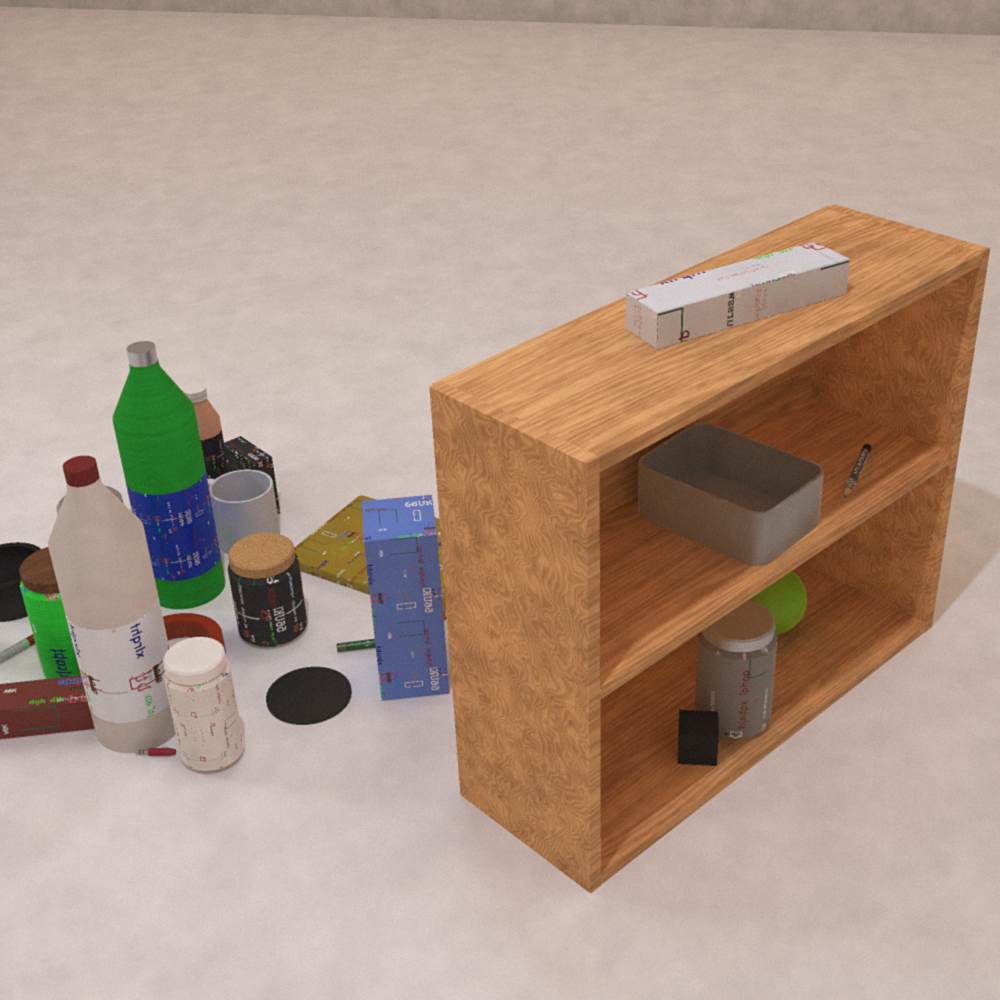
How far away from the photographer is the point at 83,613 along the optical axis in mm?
1313

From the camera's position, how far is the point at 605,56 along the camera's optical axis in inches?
138.79

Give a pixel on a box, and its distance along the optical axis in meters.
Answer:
(735, 294), 1.155 meters

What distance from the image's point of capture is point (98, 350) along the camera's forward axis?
219.7 cm

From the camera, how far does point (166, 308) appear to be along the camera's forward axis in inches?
91.45

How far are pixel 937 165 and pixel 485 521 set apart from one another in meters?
1.971

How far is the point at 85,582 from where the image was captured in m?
1.292

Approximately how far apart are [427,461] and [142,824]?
69.5cm

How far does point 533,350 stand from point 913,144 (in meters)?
1.993

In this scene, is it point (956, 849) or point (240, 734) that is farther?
point (240, 734)

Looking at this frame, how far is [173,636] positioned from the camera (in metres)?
1.558

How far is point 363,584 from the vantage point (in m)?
1.614

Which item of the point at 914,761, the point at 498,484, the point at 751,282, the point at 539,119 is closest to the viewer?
the point at 498,484

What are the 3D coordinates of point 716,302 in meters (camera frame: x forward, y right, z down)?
(1.149, 0.177, -0.162)

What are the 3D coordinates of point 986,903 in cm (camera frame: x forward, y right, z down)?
(119.9, 41.6, 34.5)

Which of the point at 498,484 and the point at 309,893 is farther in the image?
the point at 309,893

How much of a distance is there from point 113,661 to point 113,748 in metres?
0.115

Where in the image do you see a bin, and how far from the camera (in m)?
(735, 481), 1.359 m

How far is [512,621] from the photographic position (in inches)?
45.14
